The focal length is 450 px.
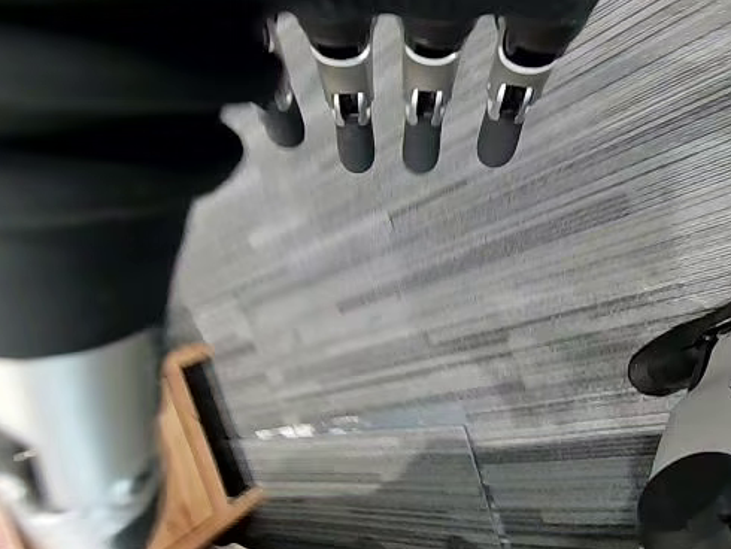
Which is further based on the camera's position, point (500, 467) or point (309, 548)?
point (309, 548)

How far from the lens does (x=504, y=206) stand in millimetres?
619

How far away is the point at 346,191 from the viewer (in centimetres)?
76.3

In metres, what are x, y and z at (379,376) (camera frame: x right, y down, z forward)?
(0.026, 0.177, 0.779)

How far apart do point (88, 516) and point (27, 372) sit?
49mm

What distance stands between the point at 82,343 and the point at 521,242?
59.8cm

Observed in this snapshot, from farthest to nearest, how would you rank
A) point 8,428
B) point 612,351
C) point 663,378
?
point 612,351 → point 663,378 → point 8,428

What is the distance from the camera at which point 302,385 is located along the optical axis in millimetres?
879

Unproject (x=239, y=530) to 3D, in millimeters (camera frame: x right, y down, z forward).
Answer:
(-280, 573, 1027)

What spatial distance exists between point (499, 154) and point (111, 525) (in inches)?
6.43

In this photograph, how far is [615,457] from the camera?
1.879ft

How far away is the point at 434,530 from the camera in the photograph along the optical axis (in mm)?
746

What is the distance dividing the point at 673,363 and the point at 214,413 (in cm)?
89.9

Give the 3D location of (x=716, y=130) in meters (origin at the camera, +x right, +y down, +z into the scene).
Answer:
(0.388, -0.159, 0.471)

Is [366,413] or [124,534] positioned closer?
[124,534]

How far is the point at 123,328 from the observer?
83 millimetres

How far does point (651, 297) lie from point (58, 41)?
0.614m

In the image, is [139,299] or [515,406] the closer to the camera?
[139,299]

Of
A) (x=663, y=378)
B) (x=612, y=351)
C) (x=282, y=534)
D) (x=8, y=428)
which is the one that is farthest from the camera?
(x=282, y=534)

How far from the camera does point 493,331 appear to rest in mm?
653

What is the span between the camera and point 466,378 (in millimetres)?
688

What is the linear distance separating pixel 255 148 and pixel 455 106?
40.6 centimetres

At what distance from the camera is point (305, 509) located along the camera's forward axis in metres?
0.911
